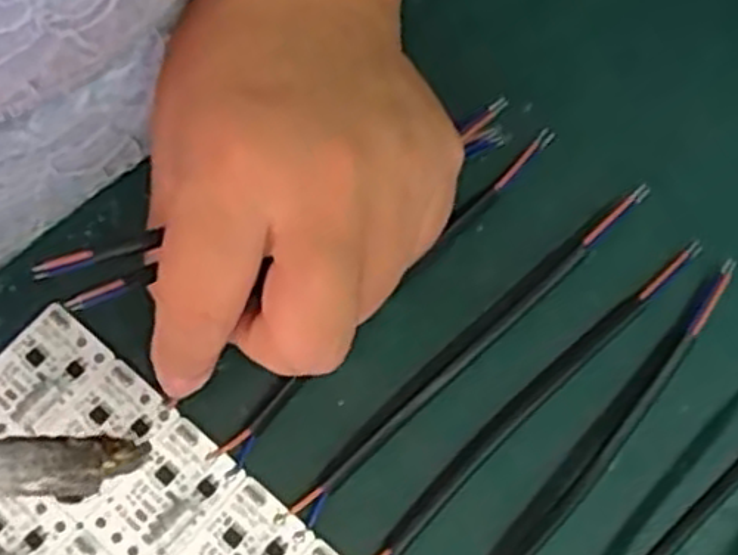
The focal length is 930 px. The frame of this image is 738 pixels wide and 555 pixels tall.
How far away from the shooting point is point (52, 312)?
271mm

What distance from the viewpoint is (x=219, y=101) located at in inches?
8.66

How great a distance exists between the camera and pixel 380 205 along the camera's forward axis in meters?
0.23

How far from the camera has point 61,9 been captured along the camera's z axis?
0.20m

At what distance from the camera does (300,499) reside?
0.844ft

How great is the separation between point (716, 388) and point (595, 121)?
0.301ft

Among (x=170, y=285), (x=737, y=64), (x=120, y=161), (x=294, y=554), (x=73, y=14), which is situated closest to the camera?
(x=73, y=14)

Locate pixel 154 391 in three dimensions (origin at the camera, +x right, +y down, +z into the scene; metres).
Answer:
(-0.062, 0.033, 0.265)

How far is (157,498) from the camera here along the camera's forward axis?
0.26 meters

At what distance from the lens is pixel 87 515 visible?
0.25 m

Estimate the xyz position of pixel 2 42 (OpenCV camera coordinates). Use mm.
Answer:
(-77, -50, 196)

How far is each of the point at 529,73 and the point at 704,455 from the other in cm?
13.1

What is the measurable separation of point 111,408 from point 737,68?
229 mm

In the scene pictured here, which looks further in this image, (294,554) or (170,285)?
(294,554)

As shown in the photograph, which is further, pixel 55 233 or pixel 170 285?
pixel 55 233

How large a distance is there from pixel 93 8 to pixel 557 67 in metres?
0.16

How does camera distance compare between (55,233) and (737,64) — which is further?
(737,64)

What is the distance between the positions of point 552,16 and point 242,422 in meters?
0.17

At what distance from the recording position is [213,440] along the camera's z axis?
10.31 inches

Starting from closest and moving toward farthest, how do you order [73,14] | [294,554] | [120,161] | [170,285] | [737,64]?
1. [73,14]
2. [170,285]
3. [294,554]
4. [120,161]
5. [737,64]

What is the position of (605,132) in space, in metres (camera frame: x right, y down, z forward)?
(0.076, -0.047, 0.299)

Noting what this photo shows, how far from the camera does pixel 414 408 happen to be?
10.29 inches

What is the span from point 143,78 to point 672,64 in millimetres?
171
